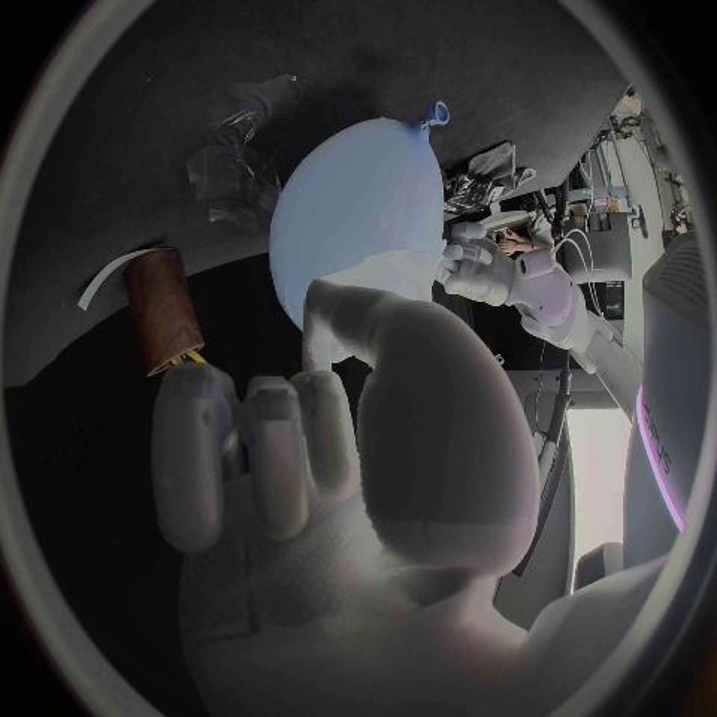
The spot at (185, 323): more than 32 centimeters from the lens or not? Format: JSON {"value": false}
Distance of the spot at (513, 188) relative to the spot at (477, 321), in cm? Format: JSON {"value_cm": 282.7}
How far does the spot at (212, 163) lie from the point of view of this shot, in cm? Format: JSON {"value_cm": 11.6}
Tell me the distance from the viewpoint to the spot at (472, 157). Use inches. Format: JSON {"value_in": 8.9}
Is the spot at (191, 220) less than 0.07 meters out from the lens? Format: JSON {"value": false}
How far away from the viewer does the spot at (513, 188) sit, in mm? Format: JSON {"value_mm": 284}
